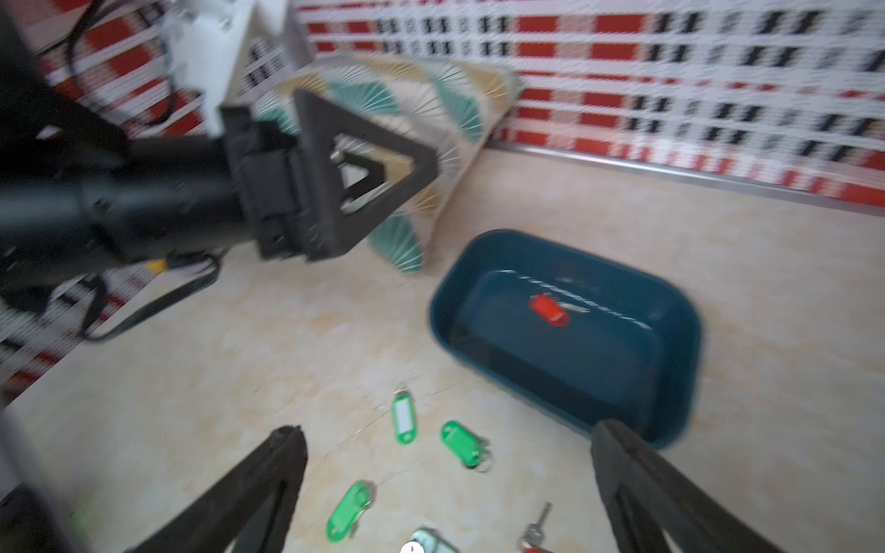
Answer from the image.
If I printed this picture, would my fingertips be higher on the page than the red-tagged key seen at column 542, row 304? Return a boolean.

False.

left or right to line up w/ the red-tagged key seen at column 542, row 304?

Right!

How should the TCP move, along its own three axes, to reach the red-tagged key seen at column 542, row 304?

In gripper coordinates, the offset from the fingertips to the red-tagged key seen at column 542, row 304 is 11.8 cm to the right, 11.9 cm down and 26.9 cm forward.

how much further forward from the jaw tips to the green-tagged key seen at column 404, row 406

About 18.2 cm.

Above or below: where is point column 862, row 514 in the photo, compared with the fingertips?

In the photo, point column 862, row 514 is below the fingertips.

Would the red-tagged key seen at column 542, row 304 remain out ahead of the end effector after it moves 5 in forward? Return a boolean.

true

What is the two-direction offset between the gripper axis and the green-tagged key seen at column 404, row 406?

Shift 4.8 cm to the left and 19.0 cm down.

